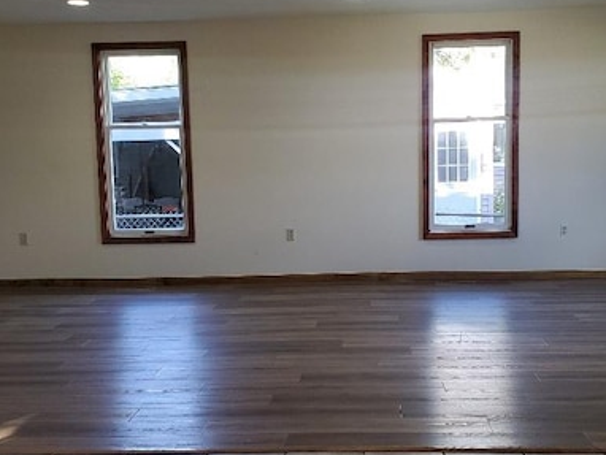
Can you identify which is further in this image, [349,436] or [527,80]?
[527,80]

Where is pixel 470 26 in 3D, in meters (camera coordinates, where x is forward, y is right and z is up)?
(6.06, 1.53, 1.84)

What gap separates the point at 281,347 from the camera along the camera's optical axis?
426 centimetres

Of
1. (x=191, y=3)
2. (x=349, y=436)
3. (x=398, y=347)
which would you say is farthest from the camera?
(x=191, y=3)

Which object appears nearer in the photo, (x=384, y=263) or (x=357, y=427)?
(x=357, y=427)

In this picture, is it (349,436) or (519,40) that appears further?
(519,40)

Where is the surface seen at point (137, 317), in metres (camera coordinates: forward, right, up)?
(5.22, -1.26, -0.69)

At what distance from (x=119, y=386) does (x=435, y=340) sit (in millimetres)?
1946

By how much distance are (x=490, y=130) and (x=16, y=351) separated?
4.39 meters

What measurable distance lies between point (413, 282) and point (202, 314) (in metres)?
2.08

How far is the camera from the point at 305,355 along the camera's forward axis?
4061 millimetres

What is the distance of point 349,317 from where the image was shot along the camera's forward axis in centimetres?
497

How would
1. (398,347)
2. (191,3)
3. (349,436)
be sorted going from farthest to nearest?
(191,3) > (398,347) > (349,436)

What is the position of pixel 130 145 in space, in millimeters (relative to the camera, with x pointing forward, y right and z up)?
(6529, -1641, 790)

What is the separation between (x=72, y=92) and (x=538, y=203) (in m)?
4.50

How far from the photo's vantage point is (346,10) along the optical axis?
19.4 ft

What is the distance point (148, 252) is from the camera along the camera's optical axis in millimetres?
6548

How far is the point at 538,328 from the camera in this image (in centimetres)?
449

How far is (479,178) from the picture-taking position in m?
6.30

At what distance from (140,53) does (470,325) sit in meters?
3.97

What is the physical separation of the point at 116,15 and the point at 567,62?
4048 millimetres

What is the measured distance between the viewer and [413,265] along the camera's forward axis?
6.35 meters

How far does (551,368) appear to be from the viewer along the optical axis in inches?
145
